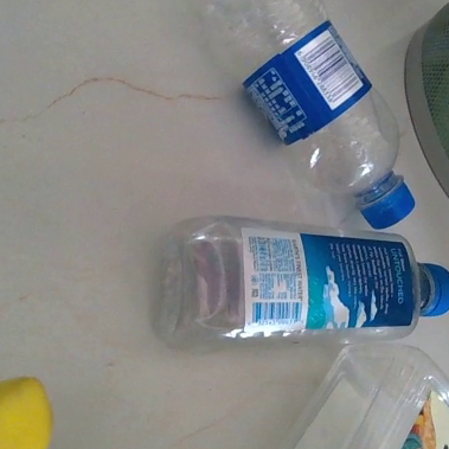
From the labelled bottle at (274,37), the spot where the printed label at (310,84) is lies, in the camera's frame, 0.7 inches to the right, 0.9 inches down and 0.0 inches forward.
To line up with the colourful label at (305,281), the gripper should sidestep right.
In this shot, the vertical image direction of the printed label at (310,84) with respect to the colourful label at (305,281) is up.
